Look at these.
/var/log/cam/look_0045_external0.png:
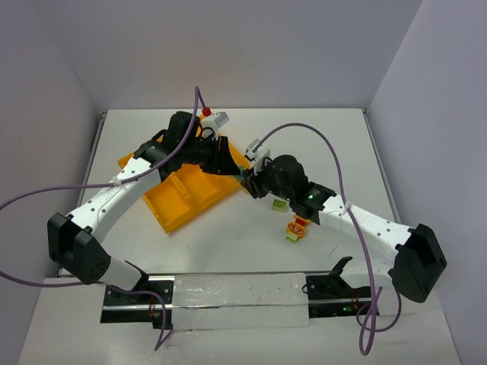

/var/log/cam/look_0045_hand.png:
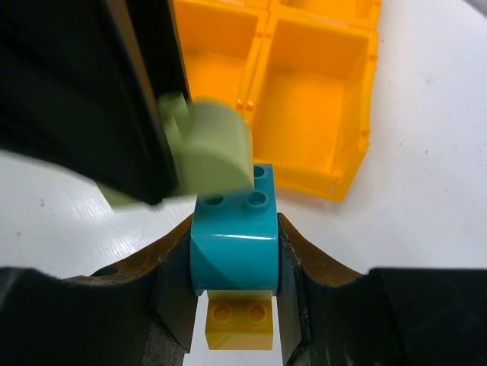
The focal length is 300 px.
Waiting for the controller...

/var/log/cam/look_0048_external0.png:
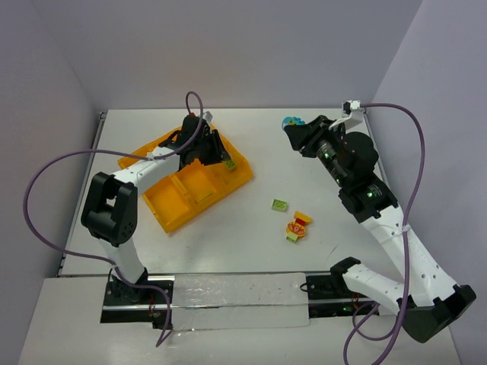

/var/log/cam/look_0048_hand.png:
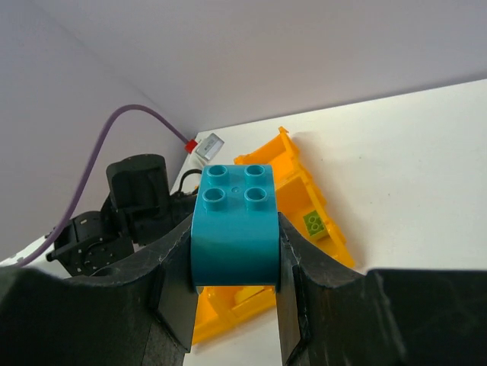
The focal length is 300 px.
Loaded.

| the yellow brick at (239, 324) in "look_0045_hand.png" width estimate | 0.027 metres |
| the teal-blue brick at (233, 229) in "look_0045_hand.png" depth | 0.108 metres |
